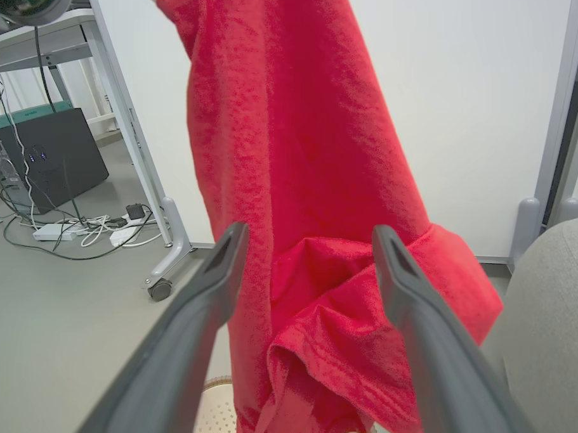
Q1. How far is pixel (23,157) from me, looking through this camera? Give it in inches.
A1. 61.5 inches.

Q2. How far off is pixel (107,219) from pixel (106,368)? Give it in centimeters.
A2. 99.7 centimeters.

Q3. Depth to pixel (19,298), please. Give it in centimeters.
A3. 105.5 centimeters.

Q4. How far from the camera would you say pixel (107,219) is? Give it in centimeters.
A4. 155.9 centimeters.

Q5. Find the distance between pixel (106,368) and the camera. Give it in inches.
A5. 29.2 inches.

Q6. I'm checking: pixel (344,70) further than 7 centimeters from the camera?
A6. Yes.

